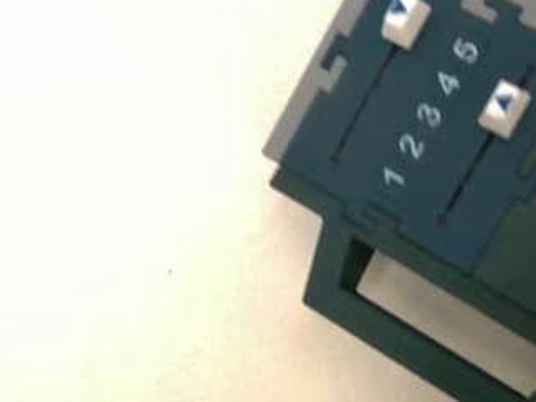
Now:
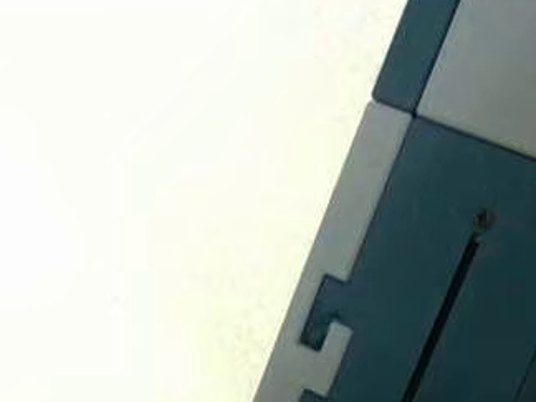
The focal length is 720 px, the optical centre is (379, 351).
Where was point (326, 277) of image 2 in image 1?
[339, 34]
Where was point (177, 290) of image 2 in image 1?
[237, 89]
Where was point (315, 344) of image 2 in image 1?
[327, 67]
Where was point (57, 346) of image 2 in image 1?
[152, 119]
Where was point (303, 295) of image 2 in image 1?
[324, 42]
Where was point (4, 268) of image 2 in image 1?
[123, 67]
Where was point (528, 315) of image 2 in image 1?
[430, 57]
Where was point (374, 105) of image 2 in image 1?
out of view
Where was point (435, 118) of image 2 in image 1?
out of view
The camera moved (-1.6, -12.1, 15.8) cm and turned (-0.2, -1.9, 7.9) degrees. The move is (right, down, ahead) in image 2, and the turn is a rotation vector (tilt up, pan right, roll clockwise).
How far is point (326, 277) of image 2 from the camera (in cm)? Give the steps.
Same point in image 1: (339, 34)
Lens distortion: small
Without the rotation = (339, 34) rotated by (0.2, 1.9, -7.9) degrees = (319, 39)
Disparity in y = 39 − 277 = -238 px
Pixels from centre = 39 − 351 = -312 px
Depth = (focal length × move down − pixels from centre × move ahead) ÷ disparity = (720 × (-12.1) − (-312) × 15.8) ÷ (-238) = (-8712 − (-4929.6)) ÷ (-238) = -3782.4 ÷ (-238) = 15.9 cm
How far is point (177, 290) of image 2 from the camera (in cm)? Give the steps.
Same point in image 1: (237, 89)
Lens distortion: small
Without the rotation = (237, 89) rotated by (0.2, 1.9, -7.9) degrees = (227, 108)
Disparity in y = 108 − 290 = -182 px
Pixels from centre = 108 − 351 = -243 px
Depth = (focal length × move down − pixels from centre × move ahead) ÷ disparity = (720 × (-12.1) − (-243) × 15.8) ÷ (-182) = (-8712 − (-3839.4)) ÷ (-182) = -4872.6 ÷ (-182) = 26.8 cm
